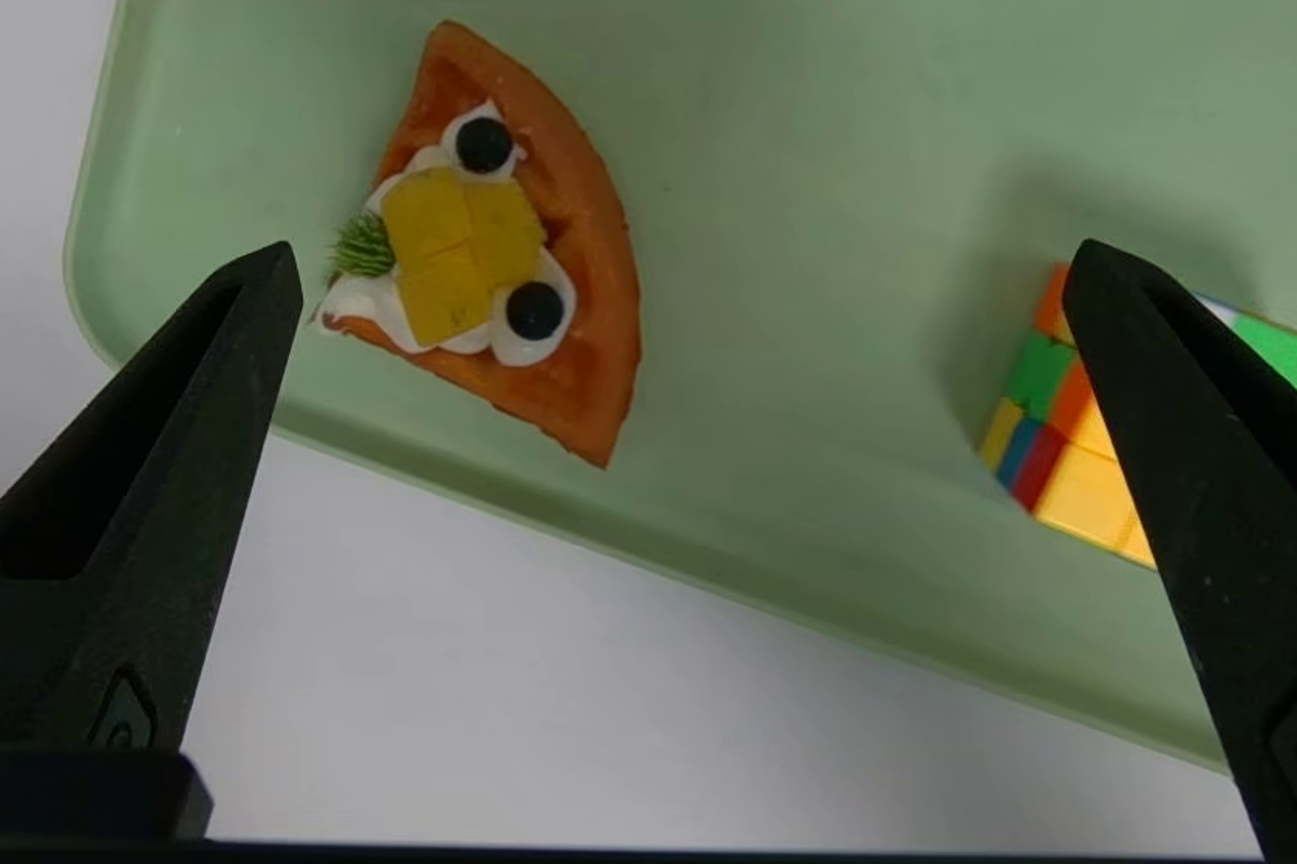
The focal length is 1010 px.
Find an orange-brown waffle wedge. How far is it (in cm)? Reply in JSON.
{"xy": [566, 393], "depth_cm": 24.1}
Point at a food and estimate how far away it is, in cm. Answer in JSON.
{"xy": [484, 285], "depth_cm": 22.2}
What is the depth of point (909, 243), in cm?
25.8
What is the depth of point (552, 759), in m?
0.293
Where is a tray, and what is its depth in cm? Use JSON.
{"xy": [951, 11], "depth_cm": 24.9}
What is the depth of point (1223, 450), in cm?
8.6
